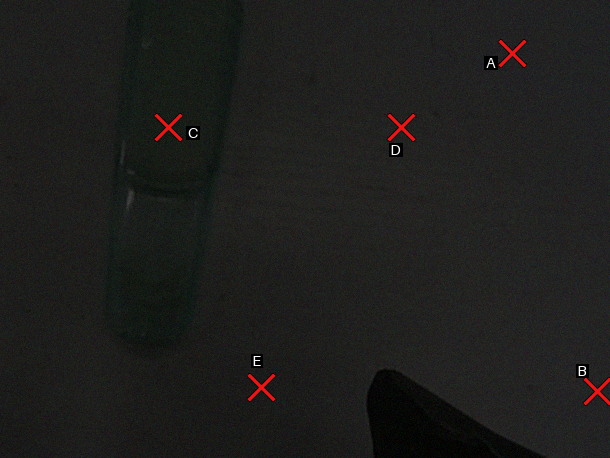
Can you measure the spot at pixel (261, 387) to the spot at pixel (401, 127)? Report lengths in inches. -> approx 2.9 inches
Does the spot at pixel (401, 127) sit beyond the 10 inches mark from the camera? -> Nope.
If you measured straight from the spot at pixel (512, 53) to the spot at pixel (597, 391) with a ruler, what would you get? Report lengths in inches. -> ~3.4 inches
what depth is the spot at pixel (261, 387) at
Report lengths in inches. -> Approximately 7.1 inches.
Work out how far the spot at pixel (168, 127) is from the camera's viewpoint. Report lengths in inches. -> The spot at pixel (168, 127) sits about 6.7 inches away.
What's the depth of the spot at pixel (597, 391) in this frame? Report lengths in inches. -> The spot at pixel (597, 391) sits about 7.5 inches away.
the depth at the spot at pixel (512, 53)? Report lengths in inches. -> Looks like 7.5 inches.
